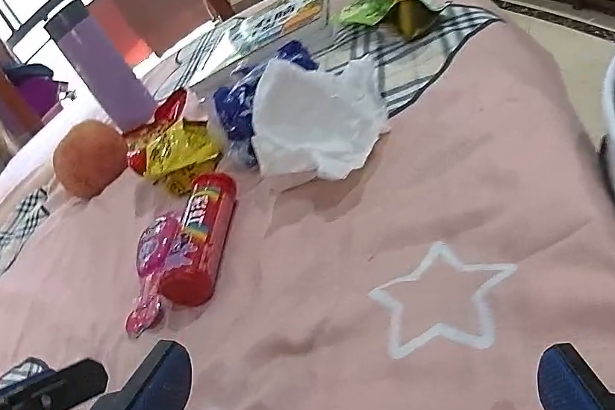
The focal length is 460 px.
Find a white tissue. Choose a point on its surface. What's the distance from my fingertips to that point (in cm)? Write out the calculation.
Where the fingertips would meet: at (365, 344), depth ≈ 12.9 cm
White tissue: at (316, 123), depth ≈ 25.3 cm
Ahead = object depth - fingertip depth = 25.3 - 12.9 = 12.4 cm
Right of the fingertips ≈ -2.6 cm
Down from the fingertips ≈ -8.9 cm
Straight-line distance = √(ahead² + right² + down²) = √(12.4² + (-2.6)² + (-8.9)²) = 15.5 cm
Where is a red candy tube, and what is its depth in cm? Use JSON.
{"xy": [192, 265], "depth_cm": 23.5}
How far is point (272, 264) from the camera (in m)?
0.24
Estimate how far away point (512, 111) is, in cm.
23.1
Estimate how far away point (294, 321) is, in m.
0.20
